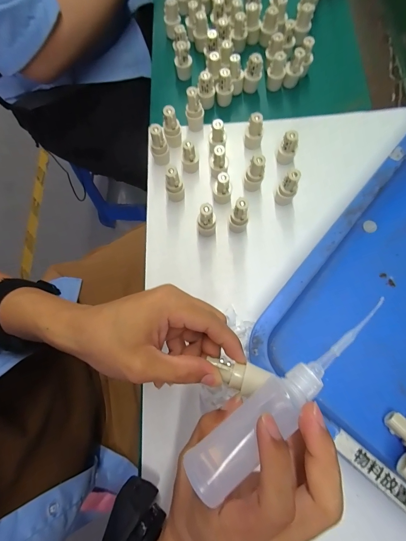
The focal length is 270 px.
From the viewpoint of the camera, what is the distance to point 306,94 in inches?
14.96

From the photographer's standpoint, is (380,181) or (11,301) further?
(380,181)

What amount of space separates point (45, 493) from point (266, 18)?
63.2 centimetres

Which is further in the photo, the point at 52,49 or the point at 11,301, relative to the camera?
the point at 52,49

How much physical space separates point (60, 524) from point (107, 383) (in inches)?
8.17

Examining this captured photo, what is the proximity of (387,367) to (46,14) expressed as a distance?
61.8 cm

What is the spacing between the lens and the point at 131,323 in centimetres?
18.5

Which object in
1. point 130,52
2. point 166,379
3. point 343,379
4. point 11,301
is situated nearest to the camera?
point 166,379

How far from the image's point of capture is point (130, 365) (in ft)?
0.59

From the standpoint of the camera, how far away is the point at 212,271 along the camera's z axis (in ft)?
1.05

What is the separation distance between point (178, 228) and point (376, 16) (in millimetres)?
450

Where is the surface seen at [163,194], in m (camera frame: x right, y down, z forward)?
(-0.050, -0.098, 0.345)

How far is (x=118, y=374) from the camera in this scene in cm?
18.4

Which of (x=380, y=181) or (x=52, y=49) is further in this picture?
(x=52, y=49)

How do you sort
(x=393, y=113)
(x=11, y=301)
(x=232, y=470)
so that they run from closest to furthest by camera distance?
(x=232, y=470) → (x=11, y=301) → (x=393, y=113)

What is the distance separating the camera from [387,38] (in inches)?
15.51

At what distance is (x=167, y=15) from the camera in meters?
0.39

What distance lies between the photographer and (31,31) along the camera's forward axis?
1.194 ft

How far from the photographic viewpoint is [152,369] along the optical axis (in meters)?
0.18

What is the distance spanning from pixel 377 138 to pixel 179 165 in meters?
0.26

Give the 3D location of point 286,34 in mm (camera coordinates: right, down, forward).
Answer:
(112, -316, 360)

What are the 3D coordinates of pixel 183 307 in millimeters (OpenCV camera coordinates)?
(-14, 26, 190)

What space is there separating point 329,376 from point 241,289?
0.13 metres
